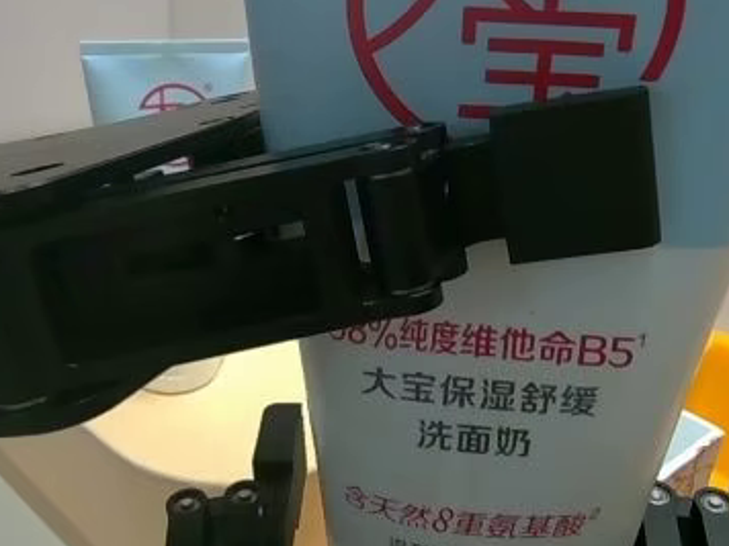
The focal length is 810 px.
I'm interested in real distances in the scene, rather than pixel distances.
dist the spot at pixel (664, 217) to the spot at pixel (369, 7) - 41 mm
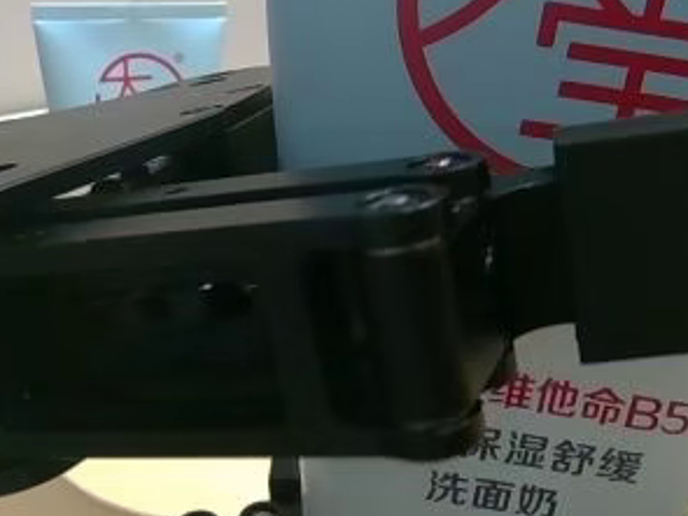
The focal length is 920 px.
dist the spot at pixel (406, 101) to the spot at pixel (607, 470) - 49 mm
